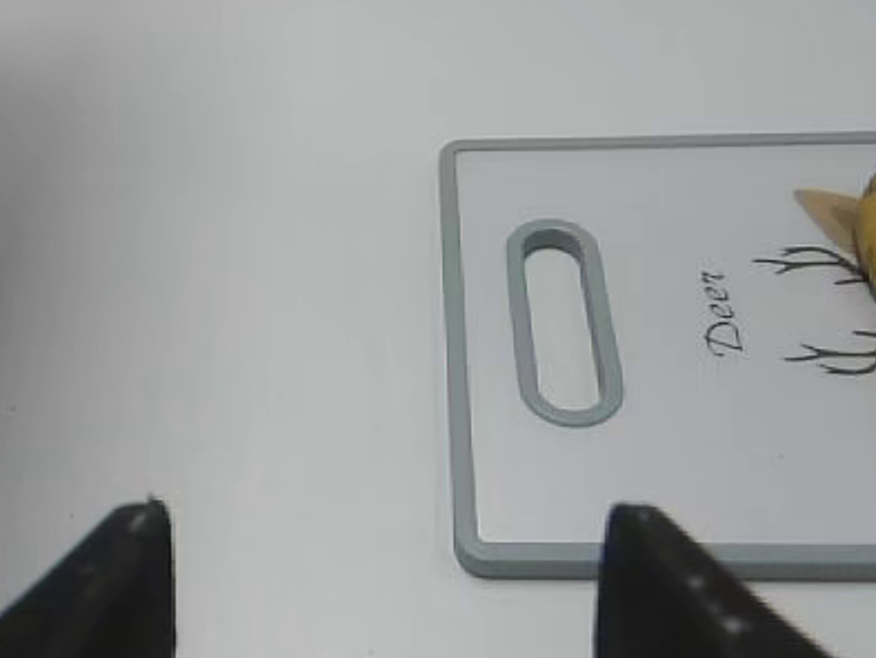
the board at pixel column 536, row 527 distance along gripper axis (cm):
23.3
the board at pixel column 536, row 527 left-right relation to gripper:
right
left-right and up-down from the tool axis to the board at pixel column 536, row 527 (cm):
right 5.8; down 14.1
